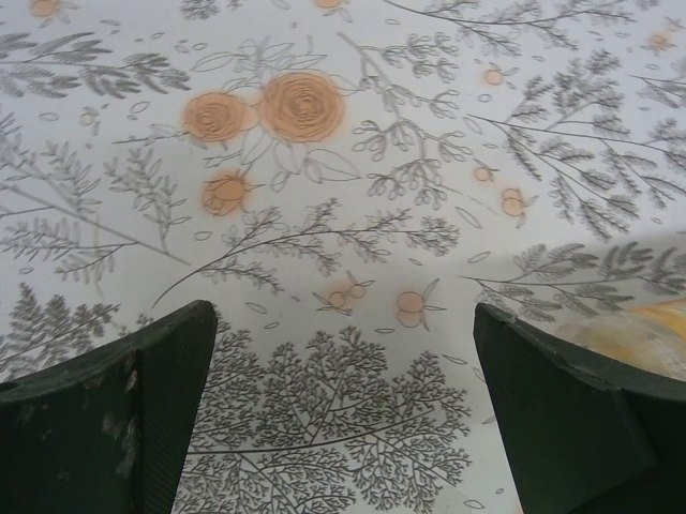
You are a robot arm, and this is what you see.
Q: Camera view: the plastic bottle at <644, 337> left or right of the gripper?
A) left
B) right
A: B
